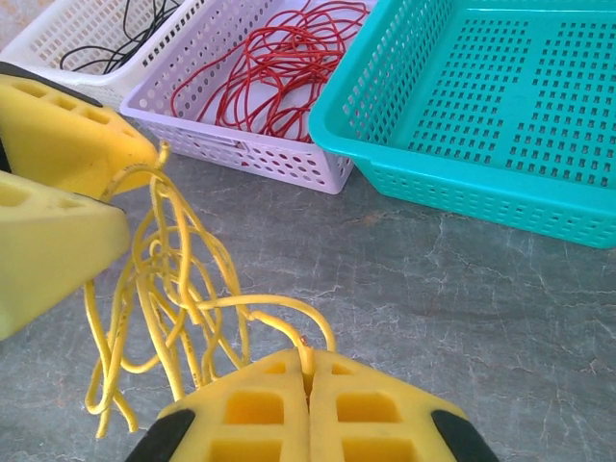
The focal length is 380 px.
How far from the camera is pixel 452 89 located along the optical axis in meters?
0.393

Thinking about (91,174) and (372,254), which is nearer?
(91,174)

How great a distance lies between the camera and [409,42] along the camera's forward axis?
37.0 cm

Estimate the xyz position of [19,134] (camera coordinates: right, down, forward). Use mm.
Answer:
(-109, -35, 138)

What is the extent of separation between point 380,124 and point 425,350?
202mm

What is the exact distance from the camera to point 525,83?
372 mm

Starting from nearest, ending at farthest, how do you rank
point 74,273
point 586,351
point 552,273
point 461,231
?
point 74,273
point 586,351
point 552,273
point 461,231

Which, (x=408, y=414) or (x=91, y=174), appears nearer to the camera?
(x=408, y=414)

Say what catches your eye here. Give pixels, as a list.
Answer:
- yellow cable (165, 279)

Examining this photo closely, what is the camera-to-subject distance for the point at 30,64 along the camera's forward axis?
0.514 m

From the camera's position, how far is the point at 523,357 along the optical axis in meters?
0.260

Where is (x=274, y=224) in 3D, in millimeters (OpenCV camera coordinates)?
(-37, -3, 372)

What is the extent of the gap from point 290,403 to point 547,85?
1.380ft

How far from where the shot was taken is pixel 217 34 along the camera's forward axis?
0.478 m

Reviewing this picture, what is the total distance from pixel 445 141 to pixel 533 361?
208 mm

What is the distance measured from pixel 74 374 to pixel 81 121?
304 millimetres

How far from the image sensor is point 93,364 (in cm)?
34.7

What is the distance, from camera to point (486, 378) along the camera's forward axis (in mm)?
260
